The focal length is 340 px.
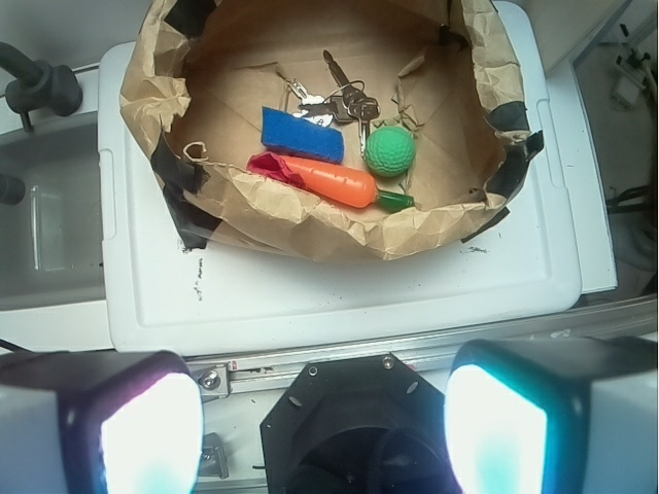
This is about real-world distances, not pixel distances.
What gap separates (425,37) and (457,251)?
193 mm

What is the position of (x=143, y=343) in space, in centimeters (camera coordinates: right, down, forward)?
(-14.6, 7.9, 28.7)

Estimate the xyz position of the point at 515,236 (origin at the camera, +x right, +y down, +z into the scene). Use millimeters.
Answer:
(176, -14, 290)

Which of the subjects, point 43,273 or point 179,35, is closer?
point 179,35

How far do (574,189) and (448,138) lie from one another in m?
0.13

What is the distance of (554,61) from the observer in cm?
28.8

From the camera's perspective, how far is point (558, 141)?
0.30m

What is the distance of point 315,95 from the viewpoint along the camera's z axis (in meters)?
0.30

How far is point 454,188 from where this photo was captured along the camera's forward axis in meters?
0.29

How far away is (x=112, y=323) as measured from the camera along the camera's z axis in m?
0.29

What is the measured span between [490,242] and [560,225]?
67 millimetres

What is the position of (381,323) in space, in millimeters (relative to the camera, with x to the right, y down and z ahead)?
(58, 60, 285)

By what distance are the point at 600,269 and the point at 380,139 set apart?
231 millimetres

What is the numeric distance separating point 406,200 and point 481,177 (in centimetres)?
6.5

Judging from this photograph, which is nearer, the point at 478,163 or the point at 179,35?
the point at 179,35

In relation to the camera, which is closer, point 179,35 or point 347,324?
point 179,35

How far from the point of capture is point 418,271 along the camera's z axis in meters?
0.29

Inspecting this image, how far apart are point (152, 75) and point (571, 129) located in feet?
1.16

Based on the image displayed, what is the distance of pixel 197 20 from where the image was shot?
216 mm

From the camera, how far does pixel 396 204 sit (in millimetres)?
285

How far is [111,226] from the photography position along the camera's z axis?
0.969ft
